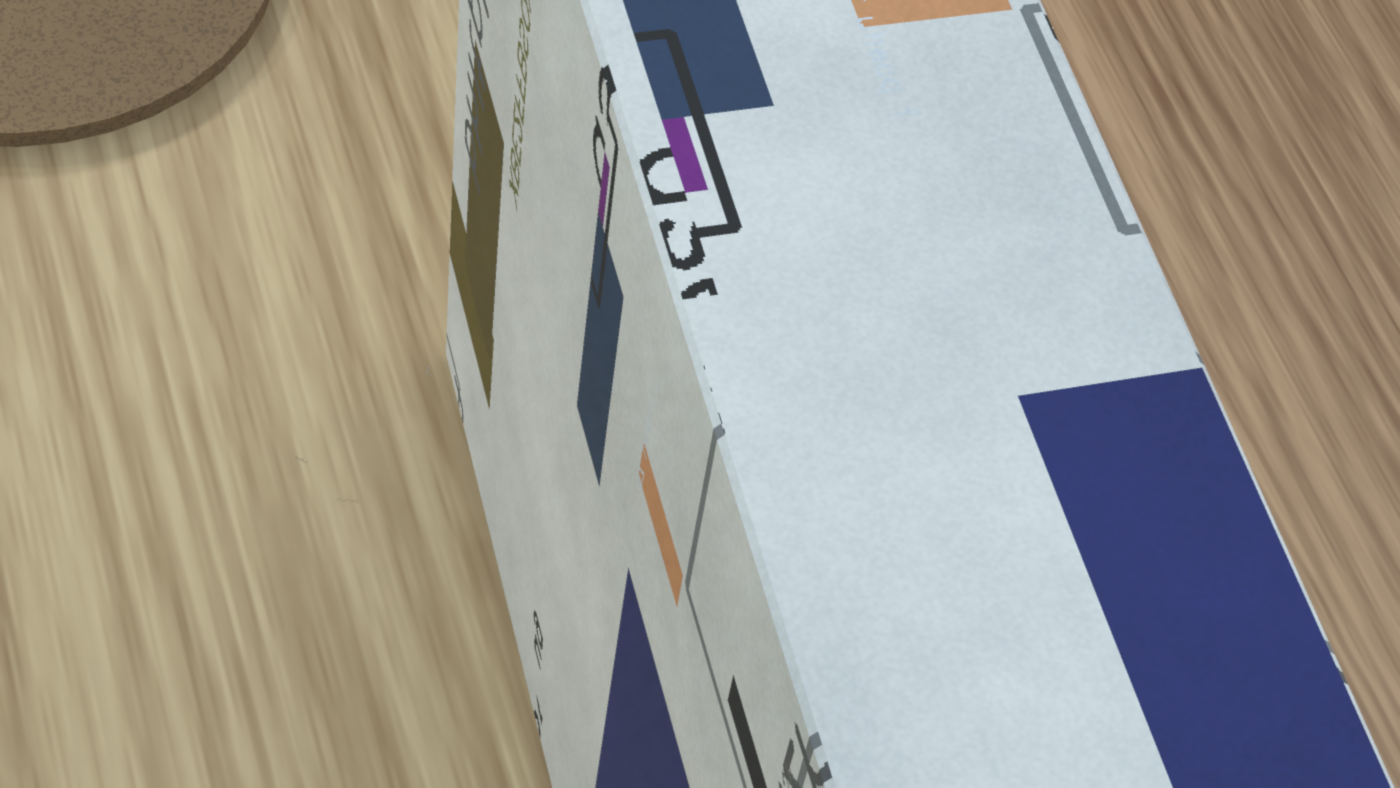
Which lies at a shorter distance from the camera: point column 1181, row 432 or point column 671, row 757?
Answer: Weighing point column 1181, row 432 against point column 671, row 757 for camera distance, the nearer is point column 1181, row 432.
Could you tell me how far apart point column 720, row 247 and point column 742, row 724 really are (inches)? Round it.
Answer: Point column 720, row 247 and point column 742, row 724 are 2 inches apart.
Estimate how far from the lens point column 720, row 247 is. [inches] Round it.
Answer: Point column 720, row 247 appears at a camera distance of 11 inches.
